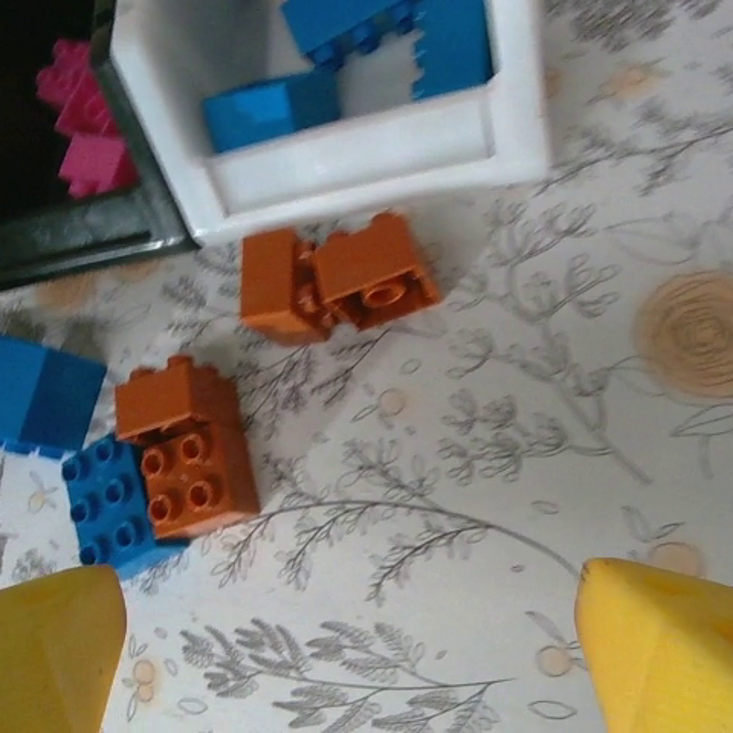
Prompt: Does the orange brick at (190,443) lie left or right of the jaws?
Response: left

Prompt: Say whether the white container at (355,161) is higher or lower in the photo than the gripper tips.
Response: higher

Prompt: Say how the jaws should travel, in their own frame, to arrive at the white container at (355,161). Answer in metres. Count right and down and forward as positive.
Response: (0.003, -0.051, 0.124)

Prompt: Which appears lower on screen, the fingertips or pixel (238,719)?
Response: pixel (238,719)

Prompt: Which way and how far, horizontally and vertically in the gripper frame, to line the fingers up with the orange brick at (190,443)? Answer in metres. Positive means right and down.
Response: (-0.052, 0.037)

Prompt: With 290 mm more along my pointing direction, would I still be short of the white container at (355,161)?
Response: no

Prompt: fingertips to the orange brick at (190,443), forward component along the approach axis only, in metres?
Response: 0.102

